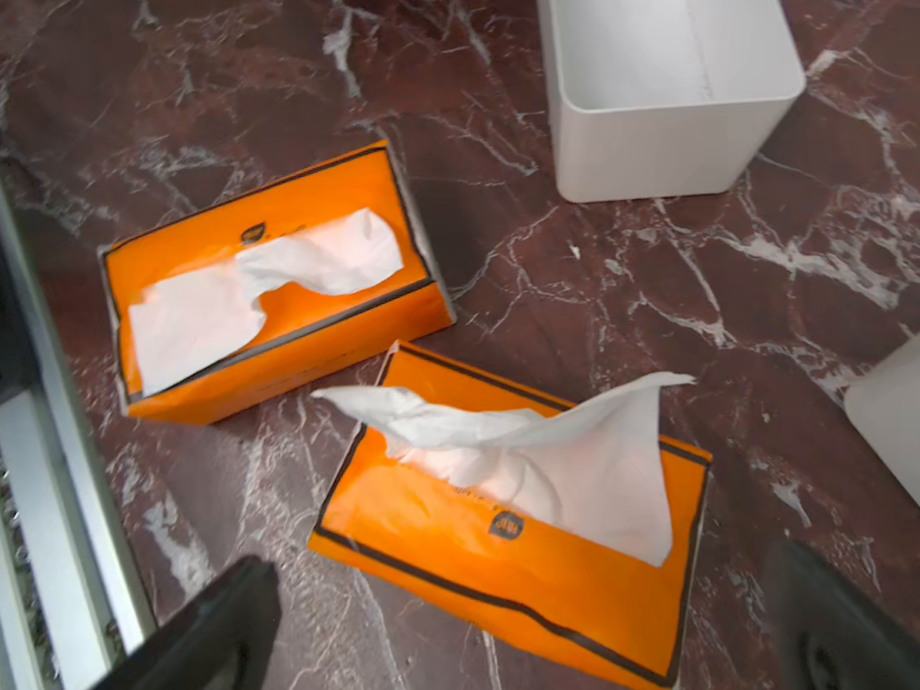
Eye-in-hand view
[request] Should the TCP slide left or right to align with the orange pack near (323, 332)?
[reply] left
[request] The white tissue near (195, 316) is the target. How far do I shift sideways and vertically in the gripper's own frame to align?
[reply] 15 cm to the left, then 4 cm down
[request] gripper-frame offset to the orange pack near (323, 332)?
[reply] 10 cm to the left, then 5 cm down, then 15 cm forward
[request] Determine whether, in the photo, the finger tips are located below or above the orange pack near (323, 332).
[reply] below
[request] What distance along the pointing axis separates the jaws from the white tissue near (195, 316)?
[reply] 15 cm
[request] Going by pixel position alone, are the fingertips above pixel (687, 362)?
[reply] no
